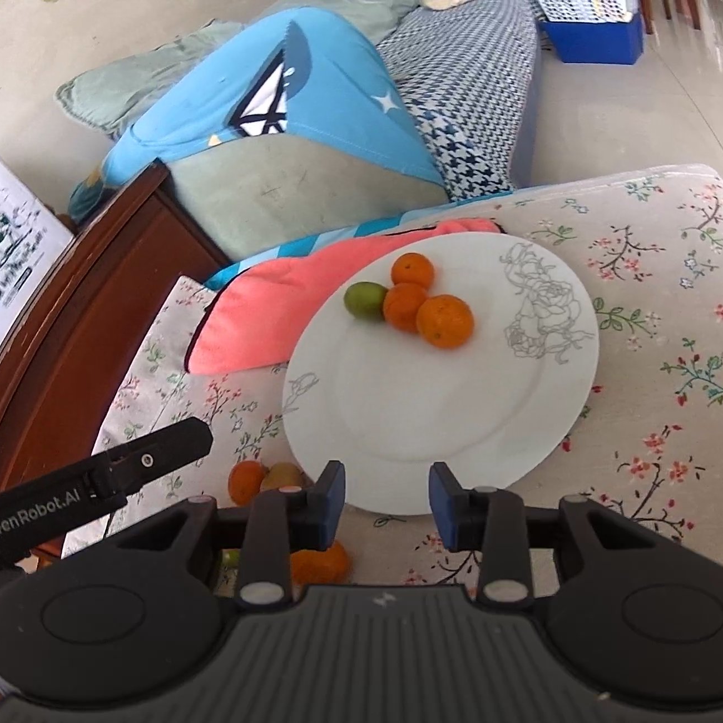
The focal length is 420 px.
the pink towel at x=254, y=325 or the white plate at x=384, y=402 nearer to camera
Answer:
The white plate.
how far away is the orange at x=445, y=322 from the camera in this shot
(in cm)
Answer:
23.7 cm.
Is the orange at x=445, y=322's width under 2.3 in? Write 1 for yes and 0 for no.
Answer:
1
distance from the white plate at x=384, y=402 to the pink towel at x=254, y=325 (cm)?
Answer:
15.3 cm.
